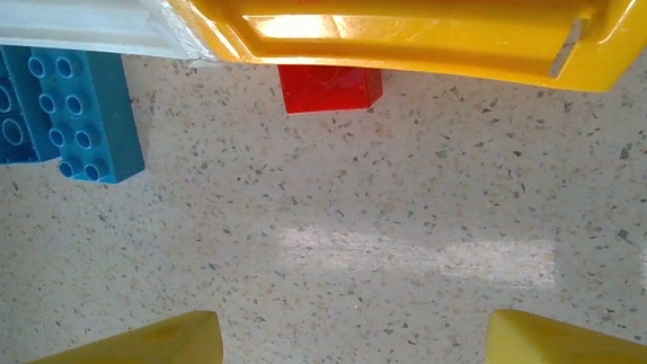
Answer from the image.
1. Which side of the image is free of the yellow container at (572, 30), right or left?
left
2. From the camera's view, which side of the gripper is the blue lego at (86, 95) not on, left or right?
right
